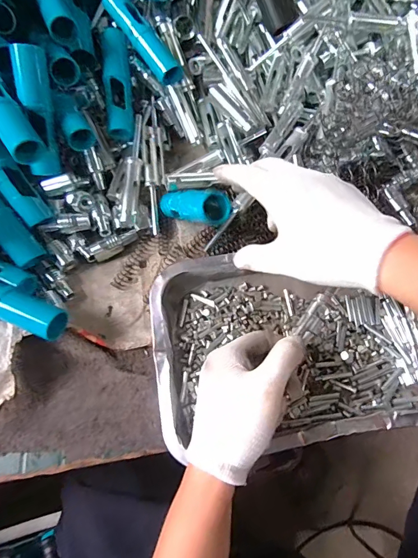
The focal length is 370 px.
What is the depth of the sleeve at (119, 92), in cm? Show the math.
Edge pixels: (112, 26), (123, 143)
True size ≈ 13.6 cm
Apparent size = √((123 − 112)² + (143 − 26)²) = 118 px
Depth = focal length × true size / apparent size = 370 × 13.6 / 118 = 42.6 cm
